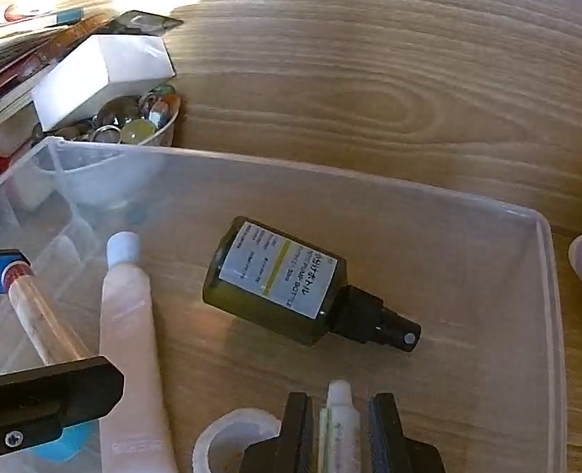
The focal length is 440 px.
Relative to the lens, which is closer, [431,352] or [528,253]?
[528,253]

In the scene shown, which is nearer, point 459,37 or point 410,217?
point 410,217

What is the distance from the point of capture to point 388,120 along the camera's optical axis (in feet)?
0.862

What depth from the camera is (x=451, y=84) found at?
233mm

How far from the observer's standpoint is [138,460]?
14.6cm

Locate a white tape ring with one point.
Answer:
(224, 447)

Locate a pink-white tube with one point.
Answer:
(128, 369)

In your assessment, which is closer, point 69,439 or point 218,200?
point 69,439

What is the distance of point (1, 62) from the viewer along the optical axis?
8.96 inches

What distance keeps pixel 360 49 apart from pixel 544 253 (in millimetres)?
165

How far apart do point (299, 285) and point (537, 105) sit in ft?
0.573

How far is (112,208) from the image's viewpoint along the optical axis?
238 millimetres

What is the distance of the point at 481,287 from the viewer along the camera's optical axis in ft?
0.586

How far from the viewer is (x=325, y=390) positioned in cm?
17.8

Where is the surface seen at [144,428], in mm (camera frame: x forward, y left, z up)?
(157, 61, -74)

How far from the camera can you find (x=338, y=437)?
0.329ft

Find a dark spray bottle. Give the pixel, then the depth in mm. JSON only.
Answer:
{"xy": [280, 277], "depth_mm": 173}

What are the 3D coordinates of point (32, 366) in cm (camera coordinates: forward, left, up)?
(19.4, 13.9, -6.2)

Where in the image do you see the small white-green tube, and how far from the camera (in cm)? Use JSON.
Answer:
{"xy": [340, 469], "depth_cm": 9.3}

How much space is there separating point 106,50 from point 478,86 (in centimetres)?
21.7

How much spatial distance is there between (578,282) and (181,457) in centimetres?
23.3
